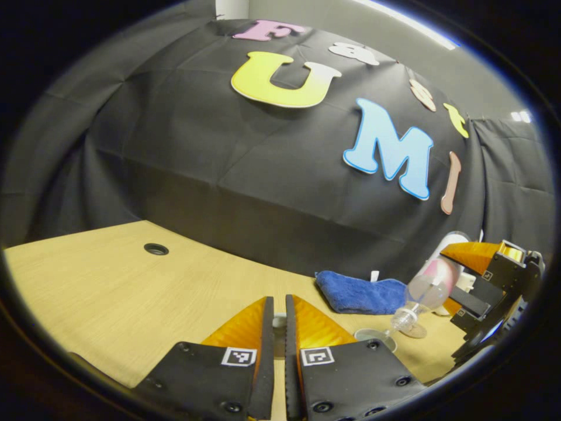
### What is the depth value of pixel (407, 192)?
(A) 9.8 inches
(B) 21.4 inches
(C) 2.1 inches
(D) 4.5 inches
B

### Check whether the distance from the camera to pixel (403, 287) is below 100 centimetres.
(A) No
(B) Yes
B

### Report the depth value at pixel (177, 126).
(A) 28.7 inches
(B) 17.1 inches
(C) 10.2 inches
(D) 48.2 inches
B

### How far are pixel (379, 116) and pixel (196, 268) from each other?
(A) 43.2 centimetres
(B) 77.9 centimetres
B

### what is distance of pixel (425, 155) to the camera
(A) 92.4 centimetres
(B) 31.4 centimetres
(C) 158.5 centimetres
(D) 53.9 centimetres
D

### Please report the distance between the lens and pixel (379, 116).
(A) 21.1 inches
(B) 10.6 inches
A

